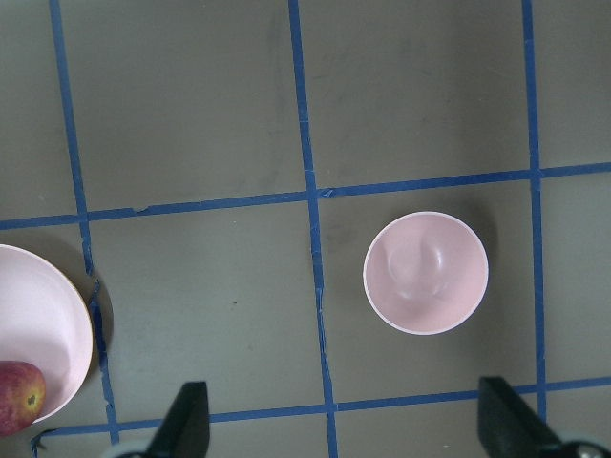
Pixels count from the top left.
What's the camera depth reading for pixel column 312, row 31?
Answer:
44.1 centimetres.
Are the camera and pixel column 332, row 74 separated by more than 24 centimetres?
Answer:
Yes.
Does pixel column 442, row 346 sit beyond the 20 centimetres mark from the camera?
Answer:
Yes.
